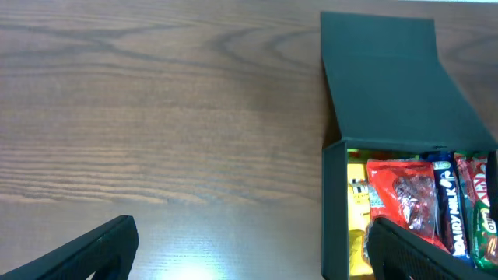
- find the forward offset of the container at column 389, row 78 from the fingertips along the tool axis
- 31.8 centimeters.
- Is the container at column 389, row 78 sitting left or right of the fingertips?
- Right, judging by the image.
